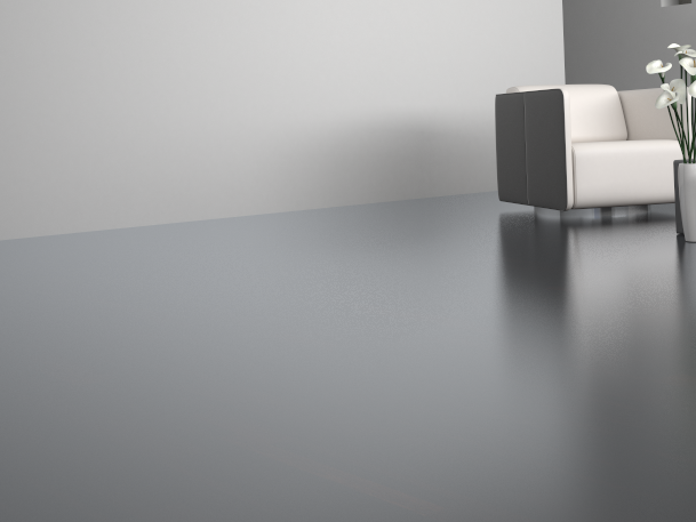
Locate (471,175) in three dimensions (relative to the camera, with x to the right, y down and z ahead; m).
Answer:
(0.87, -0.60, 7.13)

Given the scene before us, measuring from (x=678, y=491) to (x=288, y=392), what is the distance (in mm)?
829

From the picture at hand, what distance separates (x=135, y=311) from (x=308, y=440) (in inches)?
54.1

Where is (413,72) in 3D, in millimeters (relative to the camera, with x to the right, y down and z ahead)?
(433, -1260, 6705)

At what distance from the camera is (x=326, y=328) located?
2.59 meters

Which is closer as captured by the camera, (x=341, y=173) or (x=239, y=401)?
(x=239, y=401)

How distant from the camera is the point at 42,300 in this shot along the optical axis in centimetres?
322

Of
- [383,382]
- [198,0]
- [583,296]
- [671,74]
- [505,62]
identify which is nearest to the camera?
[383,382]

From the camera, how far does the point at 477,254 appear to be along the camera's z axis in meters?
3.86

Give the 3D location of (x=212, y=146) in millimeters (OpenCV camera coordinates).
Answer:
(-773, -648, 5788)

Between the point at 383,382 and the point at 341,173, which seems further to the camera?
the point at 341,173

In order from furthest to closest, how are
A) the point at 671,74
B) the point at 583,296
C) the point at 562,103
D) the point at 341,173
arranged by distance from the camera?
the point at 671,74
the point at 341,173
the point at 562,103
the point at 583,296

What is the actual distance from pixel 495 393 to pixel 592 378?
21 centimetres

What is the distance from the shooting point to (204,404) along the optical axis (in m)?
1.95

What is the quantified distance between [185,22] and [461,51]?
7.21ft

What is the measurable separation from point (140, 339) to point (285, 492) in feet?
3.84

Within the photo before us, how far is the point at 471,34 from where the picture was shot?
7.03 metres

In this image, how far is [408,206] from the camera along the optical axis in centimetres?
623

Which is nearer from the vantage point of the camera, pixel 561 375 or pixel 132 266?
pixel 561 375

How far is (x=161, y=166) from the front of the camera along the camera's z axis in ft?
18.4

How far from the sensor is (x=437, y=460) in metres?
1.57

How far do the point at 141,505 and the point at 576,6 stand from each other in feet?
28.2

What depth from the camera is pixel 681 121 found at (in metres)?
3.92
